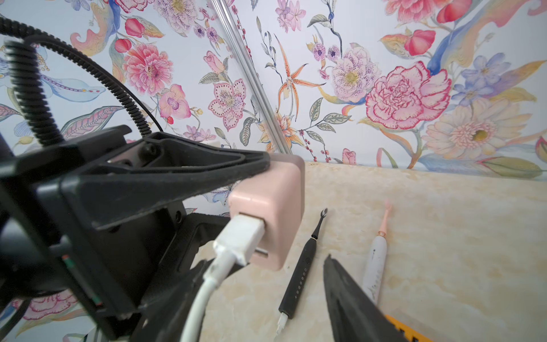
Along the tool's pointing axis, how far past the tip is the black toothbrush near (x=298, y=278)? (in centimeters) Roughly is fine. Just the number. 15
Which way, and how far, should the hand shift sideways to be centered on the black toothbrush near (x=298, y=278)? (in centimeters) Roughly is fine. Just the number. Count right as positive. 5
